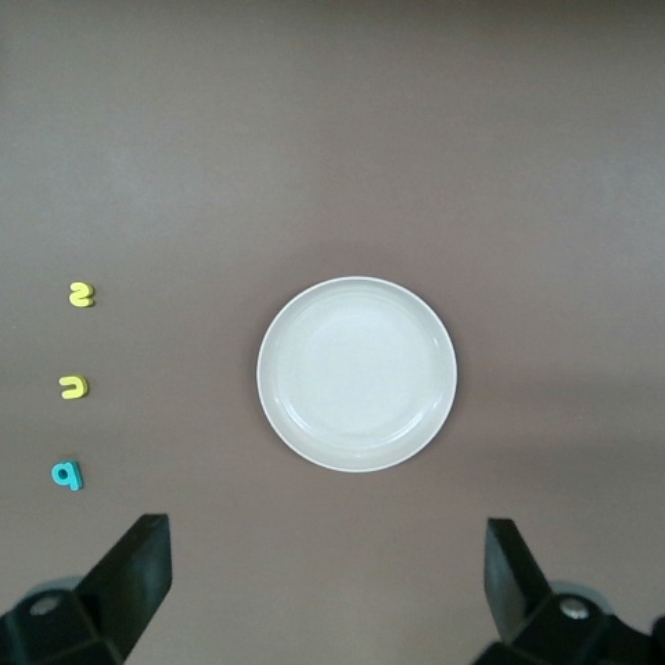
- range to the beige plate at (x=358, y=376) from gripper tips: 388 mm.
